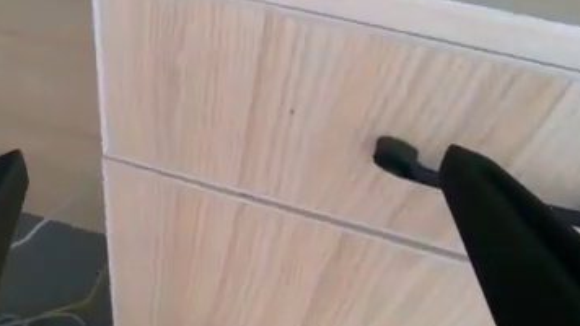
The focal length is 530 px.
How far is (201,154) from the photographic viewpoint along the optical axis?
13.46 inches

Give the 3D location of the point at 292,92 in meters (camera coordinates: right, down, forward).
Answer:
(0.000, -0.038, 0.295)

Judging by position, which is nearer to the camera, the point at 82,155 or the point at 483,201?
the point at 483,201

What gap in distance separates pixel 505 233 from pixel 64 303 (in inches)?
44.96

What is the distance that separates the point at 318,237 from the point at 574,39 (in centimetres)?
19.6

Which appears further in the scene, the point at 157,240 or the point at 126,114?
the point at 157,240

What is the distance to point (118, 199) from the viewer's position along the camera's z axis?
15.58 inches

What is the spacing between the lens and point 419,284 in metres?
0.422

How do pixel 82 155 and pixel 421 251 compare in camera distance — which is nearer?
pixel 421 251

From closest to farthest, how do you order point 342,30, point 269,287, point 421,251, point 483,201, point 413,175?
point 483,201
point 342,30
point 413,175
point 421,251
point 269,287

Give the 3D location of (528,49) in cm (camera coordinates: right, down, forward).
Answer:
(10.8, -5.2, 27.1)

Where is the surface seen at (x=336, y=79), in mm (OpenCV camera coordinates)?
(22, -43, 286)

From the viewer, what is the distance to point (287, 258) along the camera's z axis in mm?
423

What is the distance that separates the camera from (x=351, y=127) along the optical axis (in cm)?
30.9

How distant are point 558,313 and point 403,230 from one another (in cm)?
28.4

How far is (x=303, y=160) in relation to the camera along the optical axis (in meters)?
0.335

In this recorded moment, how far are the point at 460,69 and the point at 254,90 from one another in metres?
0.102

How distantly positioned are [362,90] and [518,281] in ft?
0.643

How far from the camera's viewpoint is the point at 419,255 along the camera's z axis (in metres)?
0.393

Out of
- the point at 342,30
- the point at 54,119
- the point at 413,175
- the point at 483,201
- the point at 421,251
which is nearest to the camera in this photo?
the point at 483,201

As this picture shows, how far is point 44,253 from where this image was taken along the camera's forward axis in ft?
3.731

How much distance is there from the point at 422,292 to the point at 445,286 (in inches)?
0.79

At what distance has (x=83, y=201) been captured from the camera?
1116mm
